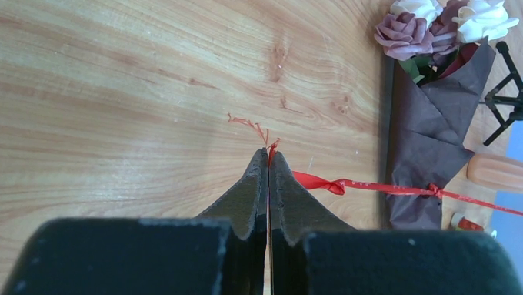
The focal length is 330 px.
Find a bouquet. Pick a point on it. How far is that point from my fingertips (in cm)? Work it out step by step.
Where the fingertips would meet: at (269, 156), depth ~ 14.9 cm
Bouquet: at (434, 37), depth ~ 30.5 cm
Ahead = object depth - fingertip depth = 30.5 - 14.9 = 15.6 cm
Right of the fingertips ~ 15.2 cm
Down from the fingertips ~ -9.1 cm
Distance = sqrt(ahead**2 + right**2 + down**2) = sqrt(15.6**2 + 15.2**2 + (-9.1)**2) = 23.6 cm
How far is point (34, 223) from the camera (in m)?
0.15
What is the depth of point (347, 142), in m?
0.31
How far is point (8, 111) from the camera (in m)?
0.14
